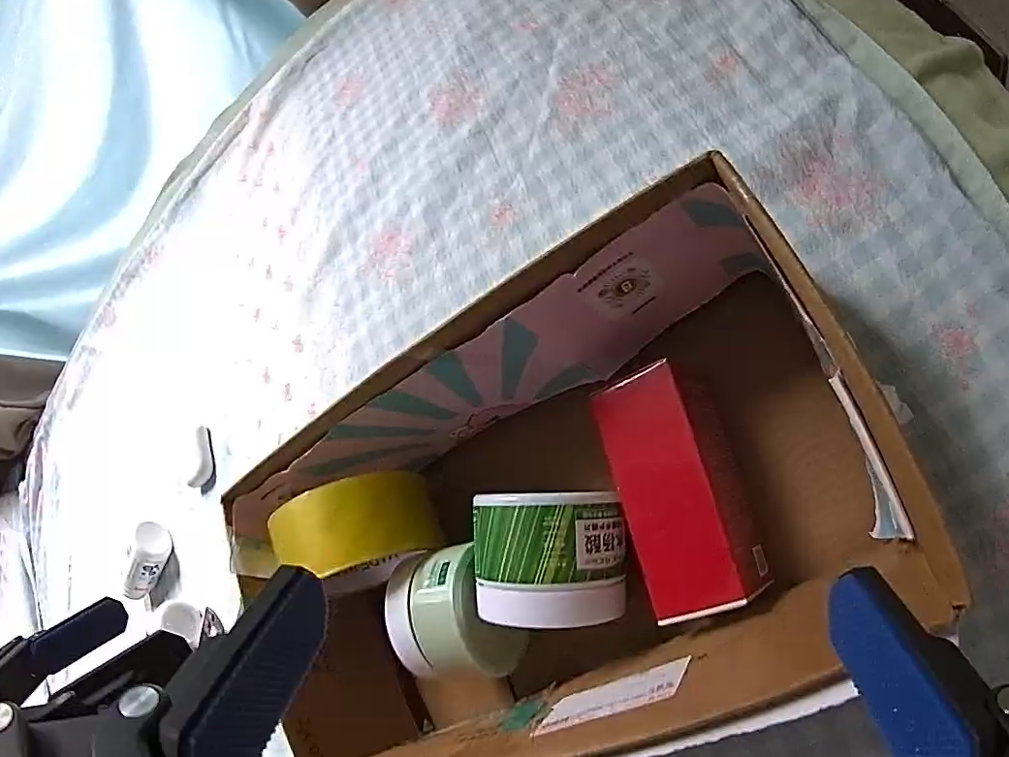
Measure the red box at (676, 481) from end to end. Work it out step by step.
Actual size ≈ 10.4 cm
Opposite edges: (642, 368), (717, 611)
Apparent size = sqrt((717 - 642)^2 + (611 - 368)^2) = 254 px
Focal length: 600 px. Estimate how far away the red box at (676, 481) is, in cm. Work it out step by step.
Distance from the camera = focal length * actual size / apparent size = 600 * 10.4 / 254 = 24.6 cm
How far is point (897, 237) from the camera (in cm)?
24.0
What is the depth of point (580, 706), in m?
0.221
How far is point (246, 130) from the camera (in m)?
0.533
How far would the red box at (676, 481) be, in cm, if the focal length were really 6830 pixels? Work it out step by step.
Distance from the camera = focal length * actual size / apparent size = 6830 * 10.4 / 254 = 279.7 cm
